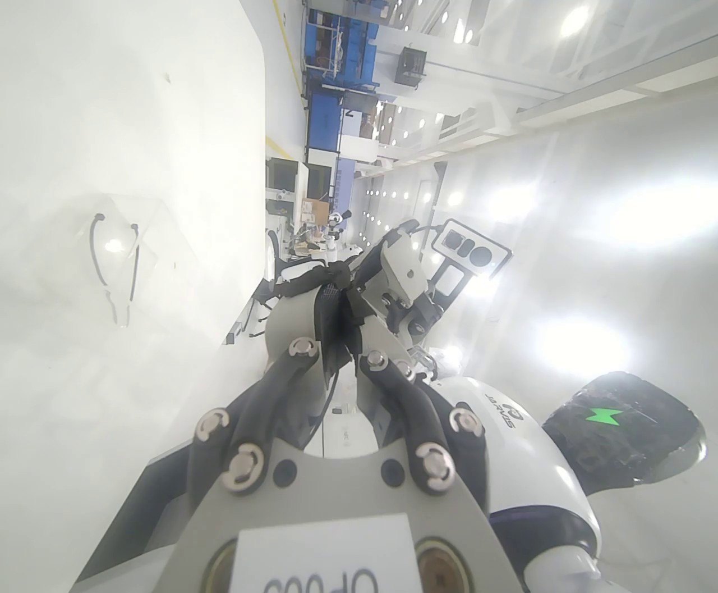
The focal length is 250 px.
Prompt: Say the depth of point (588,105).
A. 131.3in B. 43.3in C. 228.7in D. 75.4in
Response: A

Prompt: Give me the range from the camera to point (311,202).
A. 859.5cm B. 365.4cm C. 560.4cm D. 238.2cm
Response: D

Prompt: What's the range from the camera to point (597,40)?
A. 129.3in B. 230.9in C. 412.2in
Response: A

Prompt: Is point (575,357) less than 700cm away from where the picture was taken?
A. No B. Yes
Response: B

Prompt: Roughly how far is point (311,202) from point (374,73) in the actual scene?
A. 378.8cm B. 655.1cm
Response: A

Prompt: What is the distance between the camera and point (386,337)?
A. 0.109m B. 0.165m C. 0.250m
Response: A

